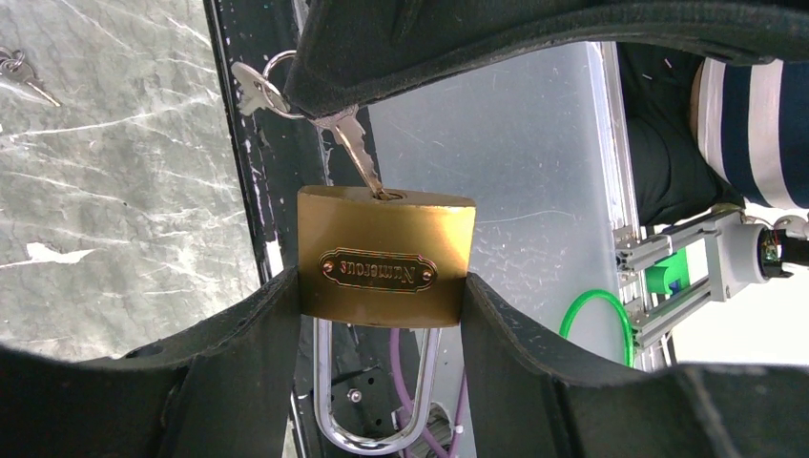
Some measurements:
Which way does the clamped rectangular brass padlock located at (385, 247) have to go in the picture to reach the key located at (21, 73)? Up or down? up
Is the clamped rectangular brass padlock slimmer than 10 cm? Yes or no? yes
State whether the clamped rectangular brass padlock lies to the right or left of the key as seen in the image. right
